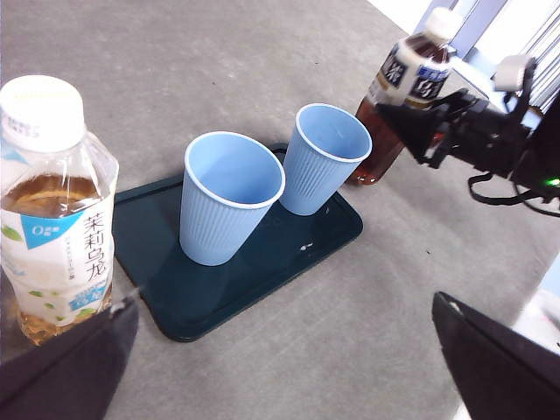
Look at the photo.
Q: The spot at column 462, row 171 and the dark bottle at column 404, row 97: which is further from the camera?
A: the spot at column 462, row 171
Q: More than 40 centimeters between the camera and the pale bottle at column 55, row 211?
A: nope
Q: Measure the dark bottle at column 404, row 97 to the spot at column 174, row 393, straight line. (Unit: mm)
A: 352 millimeters
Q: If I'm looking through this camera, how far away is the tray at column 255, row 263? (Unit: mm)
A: 394 millimeters
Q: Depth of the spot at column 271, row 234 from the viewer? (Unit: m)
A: 0.423 meters
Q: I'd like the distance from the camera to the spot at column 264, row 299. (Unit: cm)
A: 37.8 centimeters
